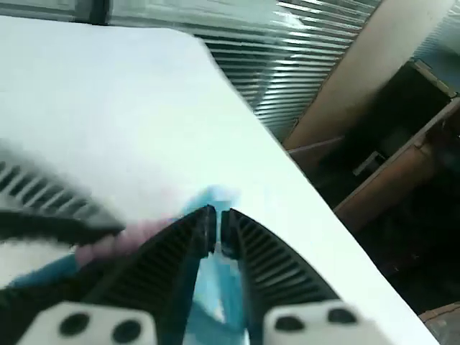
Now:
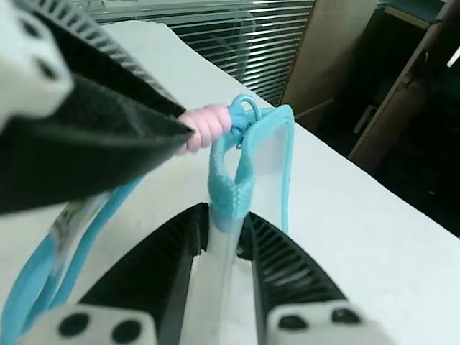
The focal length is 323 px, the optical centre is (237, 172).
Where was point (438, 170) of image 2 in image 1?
[428, 239]
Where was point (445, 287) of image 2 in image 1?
out of view
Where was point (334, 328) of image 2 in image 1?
on the gripper
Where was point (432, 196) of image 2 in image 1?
[416, 262]
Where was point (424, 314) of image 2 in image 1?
out of view
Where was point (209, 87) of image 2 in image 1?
[231, 116]
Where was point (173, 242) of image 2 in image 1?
on the gripper
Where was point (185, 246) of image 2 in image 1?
on the gripper
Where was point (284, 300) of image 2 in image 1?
on the gripper
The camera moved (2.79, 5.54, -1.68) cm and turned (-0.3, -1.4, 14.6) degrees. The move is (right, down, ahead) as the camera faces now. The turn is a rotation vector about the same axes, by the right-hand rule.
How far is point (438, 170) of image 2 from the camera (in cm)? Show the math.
Same point in image 1: (428, 239)
Lens distortion: small
Corrected for the turn = (428, 239) rotated by (0.3, 1.4, -14.6) degrees = (449, 186)
Disparity in y = 186 - 170 = 16 px
Pixels from centre = 186 - 172 = 14 px
Depth = (focal length * move down - pixels from centre * move ahead) / disparity = (323 * 5.54 - 14 * (-1.68)) / 16 = (1789.42 - (-23.52)) / 16 = 1812.94 / 16 = 113.3 cm
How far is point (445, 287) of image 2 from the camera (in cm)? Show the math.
Same point in image 1: out of view, so can't triangulate
Depth ≈ 36.1 cm
